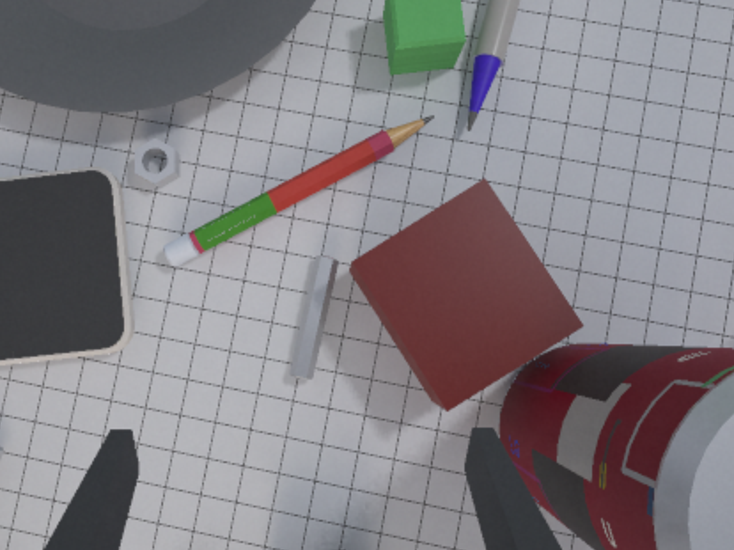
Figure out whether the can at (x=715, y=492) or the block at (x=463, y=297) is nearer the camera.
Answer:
the can
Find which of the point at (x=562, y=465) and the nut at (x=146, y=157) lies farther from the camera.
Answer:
the nut at (x=146, y=157)
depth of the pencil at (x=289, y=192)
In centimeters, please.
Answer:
23.9 cm
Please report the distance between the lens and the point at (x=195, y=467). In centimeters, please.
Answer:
23.6 cm
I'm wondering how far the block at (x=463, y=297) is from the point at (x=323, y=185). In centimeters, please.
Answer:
7.1 cm
